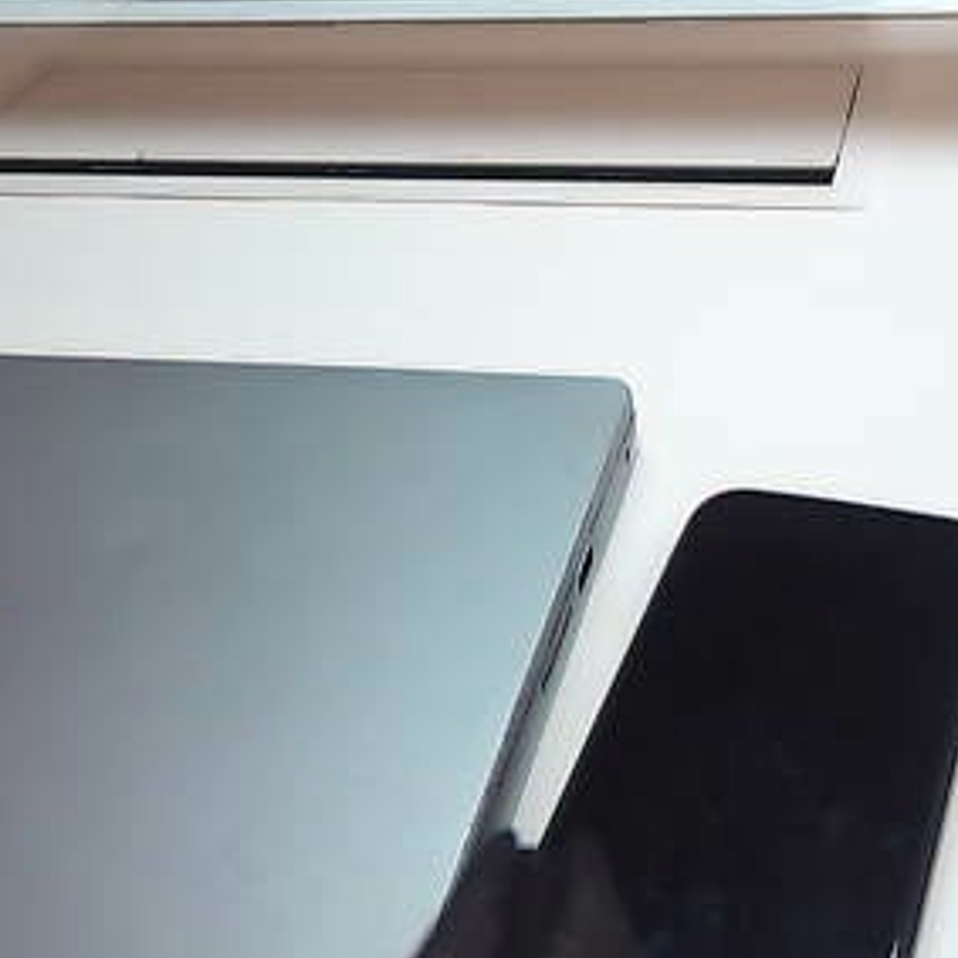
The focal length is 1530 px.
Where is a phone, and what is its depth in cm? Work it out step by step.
Position in the image: (759, 783)
Edges: (580, 762), (933, 844)
Size in the image = √((933 - 580)² + (844 - 762)²) = 362 px
Actual size ≈ 7.8 cm
Distance from the camera = focal length · actual size / size in the image = 1530 · 7.8 / 362 = 33.0 cm
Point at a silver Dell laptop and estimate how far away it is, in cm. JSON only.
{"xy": [69, 732], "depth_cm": 35.3}
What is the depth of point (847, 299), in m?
0.492
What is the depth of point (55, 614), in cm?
38.5
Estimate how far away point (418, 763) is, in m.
0.336
